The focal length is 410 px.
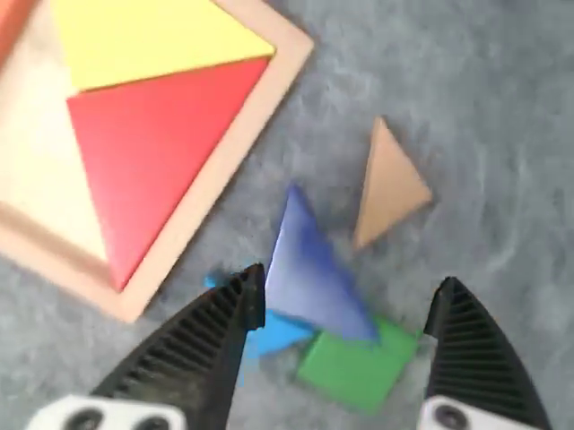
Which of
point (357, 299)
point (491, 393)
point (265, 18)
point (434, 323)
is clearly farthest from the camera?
point (357, 299)

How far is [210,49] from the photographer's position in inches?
5.26

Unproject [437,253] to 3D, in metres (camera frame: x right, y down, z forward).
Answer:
(0.061, 0.017, 0.162)

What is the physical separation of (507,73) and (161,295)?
0.506ft

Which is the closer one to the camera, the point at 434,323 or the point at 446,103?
the point at 434,323

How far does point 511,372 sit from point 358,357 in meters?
0.082

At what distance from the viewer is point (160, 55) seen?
0.134 metres

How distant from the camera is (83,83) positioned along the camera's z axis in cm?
13.5

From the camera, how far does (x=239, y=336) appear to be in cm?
10.8

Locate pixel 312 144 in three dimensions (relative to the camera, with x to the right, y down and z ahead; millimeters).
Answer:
(11, -24, 150)

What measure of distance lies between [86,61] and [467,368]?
140 millimetres

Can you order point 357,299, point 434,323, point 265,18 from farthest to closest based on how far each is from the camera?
point 357,299, point 265,18, point 434,323

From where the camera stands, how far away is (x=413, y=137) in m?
0.152

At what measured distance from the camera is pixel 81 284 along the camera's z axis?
0.148 m

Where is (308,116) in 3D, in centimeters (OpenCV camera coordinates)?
(0.9, -3.4, 14.9)

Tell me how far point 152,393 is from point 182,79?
9.7 centimetres

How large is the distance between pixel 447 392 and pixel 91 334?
0.444 feet

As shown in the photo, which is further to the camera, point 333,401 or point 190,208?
point 333,401

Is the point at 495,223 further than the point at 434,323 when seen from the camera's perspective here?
Yes

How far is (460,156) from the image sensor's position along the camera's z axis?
155 mm

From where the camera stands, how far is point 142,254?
147 mm

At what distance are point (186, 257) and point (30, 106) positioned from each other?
0.076 metres

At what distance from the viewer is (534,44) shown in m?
0.148
